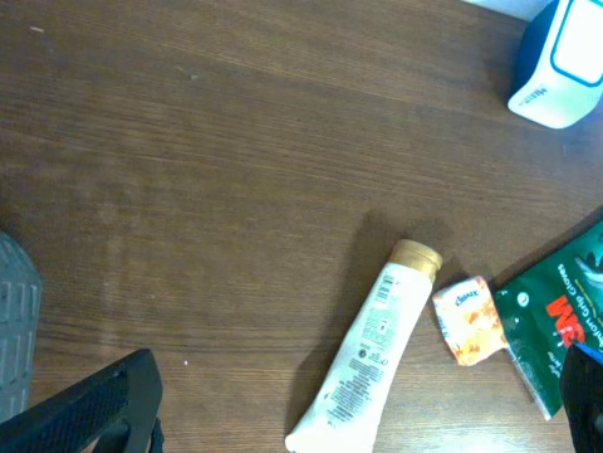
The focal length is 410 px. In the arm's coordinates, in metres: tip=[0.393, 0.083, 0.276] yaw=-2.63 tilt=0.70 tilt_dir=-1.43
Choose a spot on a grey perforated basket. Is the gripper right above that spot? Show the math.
Grey perforated basket: pixel (0, 282)
Going straight down, the gripper lands at: (265, 322)
Gap right in the image ≈ -0.153 m
Gap up in the image ≈ 0.025 m
Image right, in the arm's axes = (cos(yaw), sin(yaw)) = (cos(-2.63), sin(-2.63)) = (-0.872, -0.490)
Image up, in the arm's axes = (-sin(yaw), cos(yaw)) = (0.490, -0.872)
Move = gap right · image right + gap up · image up = -0.153 · (-0.872, -0.490) + 0.025 · (0.490, -0.872) = (0.146, 0.053) m
Target = tip + move = (0.393, 0.083) + (0.146, 0.053) = (0.539, 0.136) m
Length of the move = √(0.146² + 0.053²) = 0.155 m
Lined up (within 0.02 m)? 0.155 ≥ 0.02, so no
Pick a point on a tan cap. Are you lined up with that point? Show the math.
Tan cap: pixel (413, 256)
Going straight down, the gripper lands at: (265, 322)
Gap right in the image ≈ 0.125 m
Gap up in the image ≈ 0.061 m
Image right, in the arm's axes = (cos(yaw), sin(yaw)) = (cos(-2.63), sin(-2.63)) = (-0.872, -0.490)
Image up, in the arm's axes = (-sin(yaw), cos(yaw)) = (0.490, -0.872)
Move = gap right · image right + gap up · image up = 0.125 · (-0.872, -0.490) + 0.061 · (0.490, -0.872) = (-0.079, -0.114) m
Target = tip + move = (0.393, 0.083) + (-0.079, -0.114) = (0.314, -0.031) m
Length of the move = √((-0.079)² + (-0.114)²) = 0.139 m
Lined up (within 0.02 m)? 0.139 ≥ 0.02, so no
